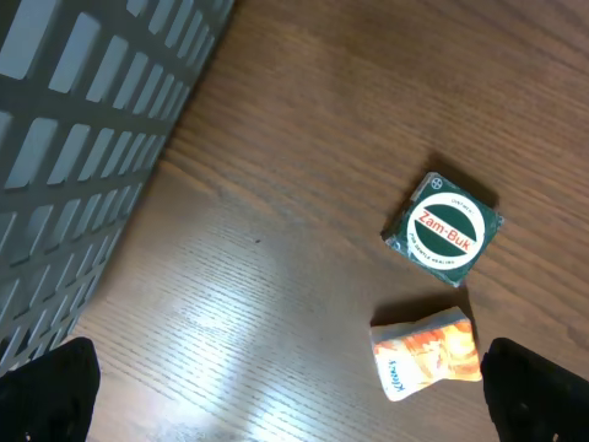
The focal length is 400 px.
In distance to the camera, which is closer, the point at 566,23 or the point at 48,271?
the point at 48,271

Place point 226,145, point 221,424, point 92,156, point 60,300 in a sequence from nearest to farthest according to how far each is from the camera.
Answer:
point 92,156, point 60,300, point 226,145, point 221,424

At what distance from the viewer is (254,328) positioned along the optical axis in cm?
33.1

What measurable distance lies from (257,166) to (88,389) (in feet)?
0.783

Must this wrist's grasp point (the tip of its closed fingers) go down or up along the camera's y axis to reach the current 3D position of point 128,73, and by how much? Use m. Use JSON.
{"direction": "up", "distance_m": 0.103}

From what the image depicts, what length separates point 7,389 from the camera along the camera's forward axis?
0.070 metres

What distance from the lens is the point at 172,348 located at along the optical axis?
336 millimetres

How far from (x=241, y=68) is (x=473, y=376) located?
292 millimetres

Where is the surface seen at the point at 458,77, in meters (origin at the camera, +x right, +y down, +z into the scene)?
(0.124, -0.108, 0.302)

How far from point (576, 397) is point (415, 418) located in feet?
0.994

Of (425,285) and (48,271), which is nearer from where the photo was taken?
(48,271)

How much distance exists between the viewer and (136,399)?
13.49 inches

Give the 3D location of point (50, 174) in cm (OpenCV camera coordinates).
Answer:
(-10.1, -1.9, 16.1)

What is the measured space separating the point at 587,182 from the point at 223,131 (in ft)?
0.926

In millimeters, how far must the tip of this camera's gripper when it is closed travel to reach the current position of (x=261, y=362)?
254

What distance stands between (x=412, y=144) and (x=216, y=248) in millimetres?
176

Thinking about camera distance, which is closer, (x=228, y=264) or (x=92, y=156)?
(x=92, y=156)

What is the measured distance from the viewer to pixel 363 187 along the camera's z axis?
12.37 inches

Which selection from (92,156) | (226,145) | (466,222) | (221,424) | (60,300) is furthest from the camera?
(221,424)

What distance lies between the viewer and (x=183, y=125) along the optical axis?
1.035 ft

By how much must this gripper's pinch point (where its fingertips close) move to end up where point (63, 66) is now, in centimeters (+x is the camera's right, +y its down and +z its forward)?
(-7.6, -8.6, 3.8)

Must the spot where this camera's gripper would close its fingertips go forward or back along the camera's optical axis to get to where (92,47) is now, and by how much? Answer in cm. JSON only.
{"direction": "forward", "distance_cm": 4.8}

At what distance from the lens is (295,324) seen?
0.329 meters

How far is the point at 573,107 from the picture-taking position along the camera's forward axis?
0.300 meters

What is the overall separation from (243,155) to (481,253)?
19.3 cm

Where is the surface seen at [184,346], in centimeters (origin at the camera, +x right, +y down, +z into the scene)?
(-9.3, 10.7, 33.5)

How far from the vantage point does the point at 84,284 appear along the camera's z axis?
27.9 cm
